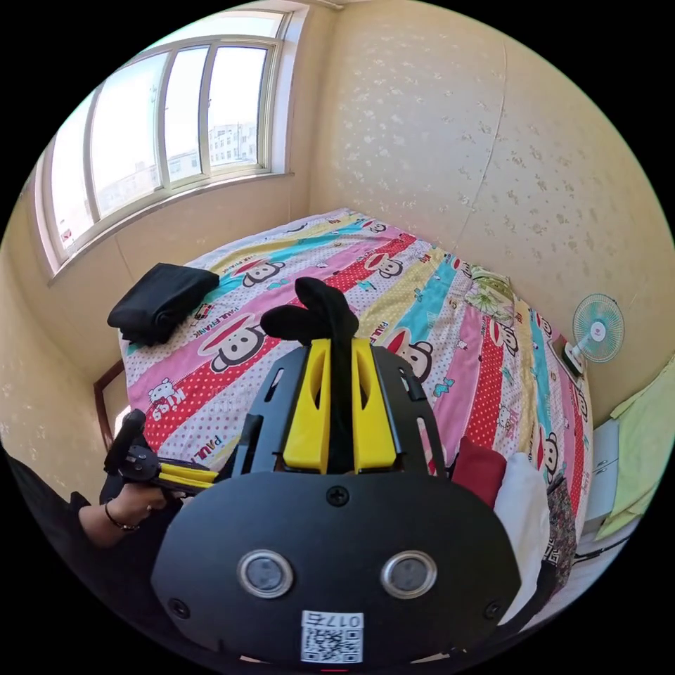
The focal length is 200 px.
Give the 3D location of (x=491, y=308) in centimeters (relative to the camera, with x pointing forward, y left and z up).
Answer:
(84.3, -80.6, 18.8)

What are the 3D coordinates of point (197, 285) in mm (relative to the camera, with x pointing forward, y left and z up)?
(612, 525, 220)

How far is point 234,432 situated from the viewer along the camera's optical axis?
15.69 inches

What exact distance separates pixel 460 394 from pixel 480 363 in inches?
7.90

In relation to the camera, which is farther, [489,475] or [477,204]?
[477,204]

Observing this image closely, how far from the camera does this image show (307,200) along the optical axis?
1.600 meters

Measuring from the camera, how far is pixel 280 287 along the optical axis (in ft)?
2.436

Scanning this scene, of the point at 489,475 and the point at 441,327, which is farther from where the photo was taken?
the point at 441,327

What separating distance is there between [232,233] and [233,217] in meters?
0.127

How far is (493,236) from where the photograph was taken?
934 mm

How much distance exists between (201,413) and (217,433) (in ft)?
0.229

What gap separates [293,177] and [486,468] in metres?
2.129

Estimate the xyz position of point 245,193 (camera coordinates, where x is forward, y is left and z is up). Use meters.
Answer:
(1.133, 0.693, 1.128)

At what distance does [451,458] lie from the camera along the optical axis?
421mm

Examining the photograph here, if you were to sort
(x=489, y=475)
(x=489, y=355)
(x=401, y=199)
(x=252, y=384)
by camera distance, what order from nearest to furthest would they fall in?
(x=489, y=475) → (x=252, y=384) → (x=489, y=355) → (x=401, y=199)

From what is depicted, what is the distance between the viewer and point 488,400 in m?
0.531

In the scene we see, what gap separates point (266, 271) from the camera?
799 millimetres

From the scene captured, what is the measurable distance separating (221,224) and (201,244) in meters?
0.204

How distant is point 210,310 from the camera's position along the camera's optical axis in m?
0.635

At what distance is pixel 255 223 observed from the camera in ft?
4.440

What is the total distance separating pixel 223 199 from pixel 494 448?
195.0 cm

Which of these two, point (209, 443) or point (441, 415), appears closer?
point (209, 443)

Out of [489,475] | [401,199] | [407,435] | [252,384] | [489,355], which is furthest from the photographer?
[401,199]
